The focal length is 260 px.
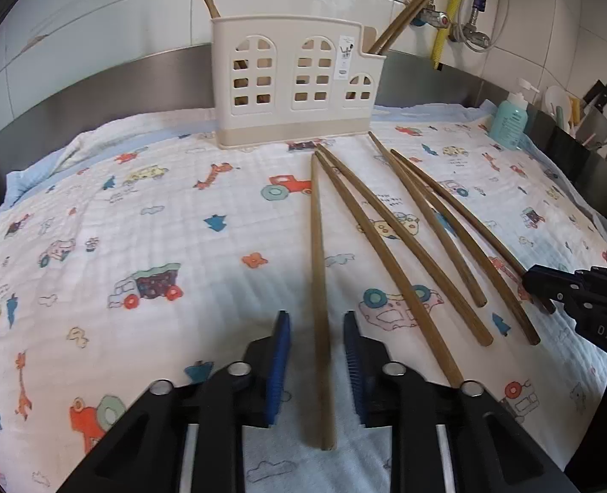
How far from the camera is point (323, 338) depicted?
12.7 cm

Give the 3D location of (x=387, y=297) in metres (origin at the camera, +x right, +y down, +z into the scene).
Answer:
(0.048, 0.030, 0.144)

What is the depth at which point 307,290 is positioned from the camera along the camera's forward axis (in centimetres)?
14.6

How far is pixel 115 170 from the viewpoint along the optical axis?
9.03 inches

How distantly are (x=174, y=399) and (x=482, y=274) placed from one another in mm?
197

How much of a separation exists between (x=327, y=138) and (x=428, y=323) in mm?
230

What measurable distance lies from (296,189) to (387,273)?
0.333ft

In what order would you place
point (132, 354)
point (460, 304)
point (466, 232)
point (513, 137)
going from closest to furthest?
point (132, 354), point (460, 304), point (466, 232), point (513, 137)

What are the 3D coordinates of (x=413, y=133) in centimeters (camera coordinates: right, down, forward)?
(15.7, -16.5, 33.1)

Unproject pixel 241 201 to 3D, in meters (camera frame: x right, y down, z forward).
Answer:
(-0.048, -0.034, 0.197)

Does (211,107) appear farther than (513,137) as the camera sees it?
No

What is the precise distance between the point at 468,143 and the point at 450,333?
0.361 m

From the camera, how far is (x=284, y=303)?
14.0 cm

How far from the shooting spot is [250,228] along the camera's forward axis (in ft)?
0.580

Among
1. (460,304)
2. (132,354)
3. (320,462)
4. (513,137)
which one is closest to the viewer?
(320,462)

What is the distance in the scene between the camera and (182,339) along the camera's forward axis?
120 mm

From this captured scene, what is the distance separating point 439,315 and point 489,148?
15.24 inches

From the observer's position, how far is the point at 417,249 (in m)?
0.167

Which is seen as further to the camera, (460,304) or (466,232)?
(466,232)

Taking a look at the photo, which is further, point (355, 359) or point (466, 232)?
point (466, 232)

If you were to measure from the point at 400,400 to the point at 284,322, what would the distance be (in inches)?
2.38

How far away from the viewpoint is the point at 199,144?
264 millimetres

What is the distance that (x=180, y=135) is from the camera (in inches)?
11.10
